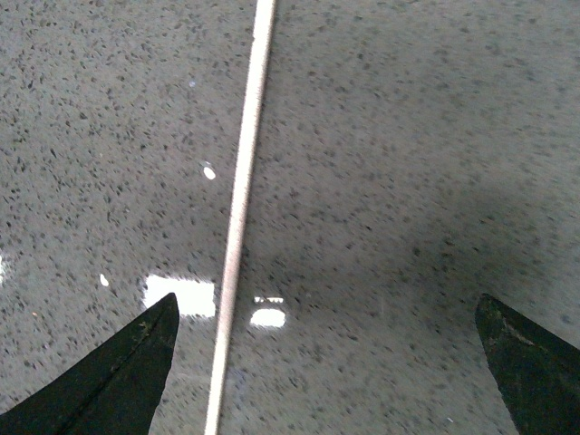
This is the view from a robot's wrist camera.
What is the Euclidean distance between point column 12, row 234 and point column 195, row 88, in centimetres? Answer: I'd say 10.9 cm.
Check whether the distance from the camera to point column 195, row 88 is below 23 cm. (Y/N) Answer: Y
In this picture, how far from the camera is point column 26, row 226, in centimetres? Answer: That's 16.6 cm.
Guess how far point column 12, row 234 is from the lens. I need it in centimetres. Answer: Maybe 16.6 cm.
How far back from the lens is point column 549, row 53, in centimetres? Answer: 15.1 cm or so.
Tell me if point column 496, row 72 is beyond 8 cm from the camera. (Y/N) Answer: Y
